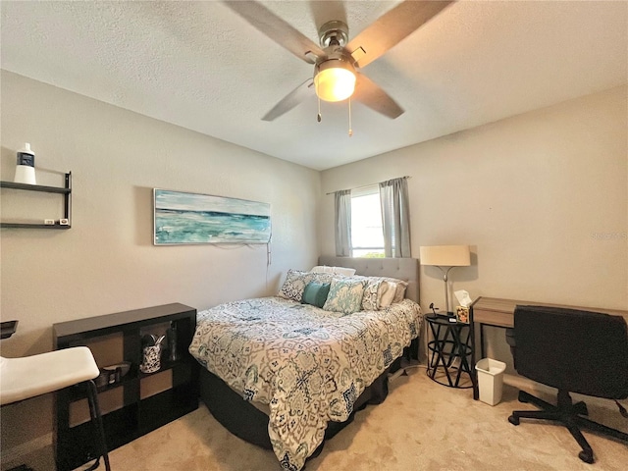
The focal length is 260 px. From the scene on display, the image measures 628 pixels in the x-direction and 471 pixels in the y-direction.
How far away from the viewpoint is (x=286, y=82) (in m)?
2.02

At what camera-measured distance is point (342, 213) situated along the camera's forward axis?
3957 mm

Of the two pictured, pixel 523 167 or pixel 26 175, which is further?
pixel 523 167

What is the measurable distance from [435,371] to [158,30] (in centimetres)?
349

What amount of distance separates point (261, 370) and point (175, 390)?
1.28 m

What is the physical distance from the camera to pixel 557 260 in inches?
94.1

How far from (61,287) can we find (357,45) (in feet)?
8.58

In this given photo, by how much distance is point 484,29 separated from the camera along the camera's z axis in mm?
1541

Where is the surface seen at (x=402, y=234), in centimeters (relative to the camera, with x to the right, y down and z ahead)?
(111, -2, 331)

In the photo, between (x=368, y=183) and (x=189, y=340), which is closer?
(x=189, y=340)

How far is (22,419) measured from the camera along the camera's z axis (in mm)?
1796

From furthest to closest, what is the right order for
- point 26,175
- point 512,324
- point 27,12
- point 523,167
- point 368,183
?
point 368,183, point 523,167, point 512,324, point 26,175, point 27,12

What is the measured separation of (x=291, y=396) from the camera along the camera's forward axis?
151 cm

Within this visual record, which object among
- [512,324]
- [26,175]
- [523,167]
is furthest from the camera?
[523,167]

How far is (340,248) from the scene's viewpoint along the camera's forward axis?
13.0ft

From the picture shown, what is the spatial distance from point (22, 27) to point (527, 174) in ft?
12.7

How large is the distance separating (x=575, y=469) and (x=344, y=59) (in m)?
2.71

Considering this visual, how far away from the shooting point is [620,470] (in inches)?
60.9

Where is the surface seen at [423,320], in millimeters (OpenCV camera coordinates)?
(1287, 999, 3115)

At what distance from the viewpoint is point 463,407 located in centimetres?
219

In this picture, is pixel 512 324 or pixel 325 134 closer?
pixel 512 324

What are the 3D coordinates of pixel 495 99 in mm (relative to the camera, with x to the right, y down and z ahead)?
(1572, -1180, 2299)

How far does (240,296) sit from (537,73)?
3.42 m
